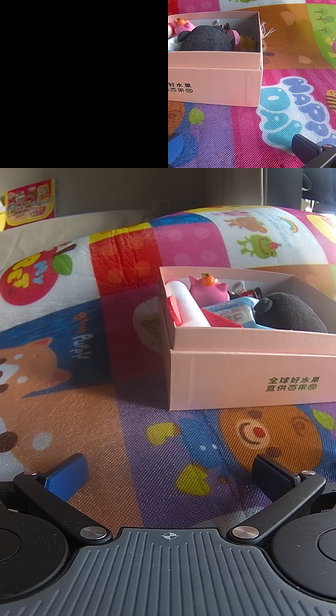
Between the play mat seen at (312, 52) and the pink cardboard box seen at (194, 84), the more distant from the lens is the play mat.
Comparing the black plush toy seen at (205, 39) and point (319, 166), the more distant object is the black plush toy seen at (205, 39).
Point (284, 151) lies at a distance from the play mat seen at (312, 52) of about 25.2 cm.
Point (284, 151) sits 14.6 cm from the camera.
The z-distance from the camera to point (190, 19) is 31.1 cm.
Looking through the camera, point (185, 3) is about 34.8 cm away.
